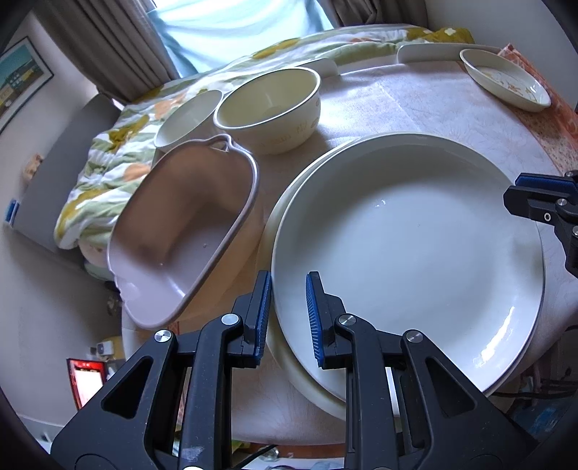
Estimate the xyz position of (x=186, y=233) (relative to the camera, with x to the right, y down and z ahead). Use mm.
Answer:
(-108, 13, 218)

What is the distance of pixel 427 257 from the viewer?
12.0 centimetres

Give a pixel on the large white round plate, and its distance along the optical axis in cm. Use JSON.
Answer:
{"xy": [408, 253], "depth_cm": 12.6}

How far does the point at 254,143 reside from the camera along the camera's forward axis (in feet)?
0.648

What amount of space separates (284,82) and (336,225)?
0.612ft

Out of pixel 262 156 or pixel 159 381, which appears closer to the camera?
pixel 159 381

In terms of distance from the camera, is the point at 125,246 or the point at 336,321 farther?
the point at 125,246

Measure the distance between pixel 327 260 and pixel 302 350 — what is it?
6.0cm

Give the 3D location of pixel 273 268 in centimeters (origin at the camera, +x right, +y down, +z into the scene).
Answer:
(-0.9, 2.7, 12.3)

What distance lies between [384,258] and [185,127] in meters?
0.317

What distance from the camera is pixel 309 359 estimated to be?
0.088 m

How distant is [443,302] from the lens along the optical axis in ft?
0.338

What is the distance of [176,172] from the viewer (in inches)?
8.11

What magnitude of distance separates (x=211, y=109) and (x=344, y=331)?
0.323m

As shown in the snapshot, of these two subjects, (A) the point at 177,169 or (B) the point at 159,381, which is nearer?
(B) the point at 159,381

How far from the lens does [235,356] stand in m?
0.063

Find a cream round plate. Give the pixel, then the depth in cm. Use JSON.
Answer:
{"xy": [307, 383], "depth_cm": 8.1}

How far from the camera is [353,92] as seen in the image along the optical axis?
0.247m

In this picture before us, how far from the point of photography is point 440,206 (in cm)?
12.9
